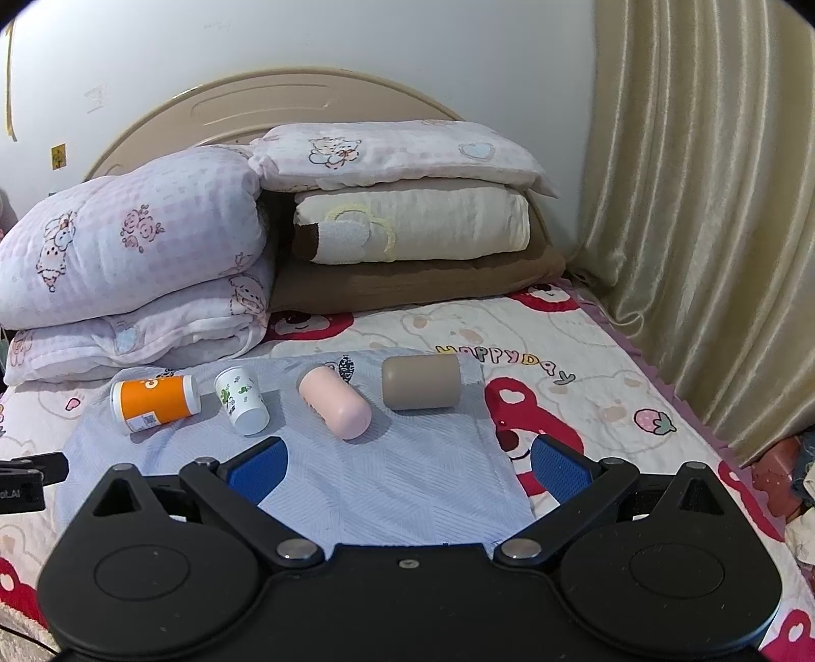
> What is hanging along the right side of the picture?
It is a shiny, beige-gold curtain.
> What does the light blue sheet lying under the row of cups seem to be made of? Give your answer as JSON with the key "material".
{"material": "fabric"}
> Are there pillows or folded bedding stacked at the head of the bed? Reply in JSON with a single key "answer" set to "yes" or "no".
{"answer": "yes"}
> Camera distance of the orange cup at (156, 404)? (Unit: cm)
roughly 45.0 centimetres
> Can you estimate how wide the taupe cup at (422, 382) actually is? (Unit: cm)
roughly 7.5 centimetres
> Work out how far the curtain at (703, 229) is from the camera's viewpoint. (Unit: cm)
roughly 66.8 centimetres
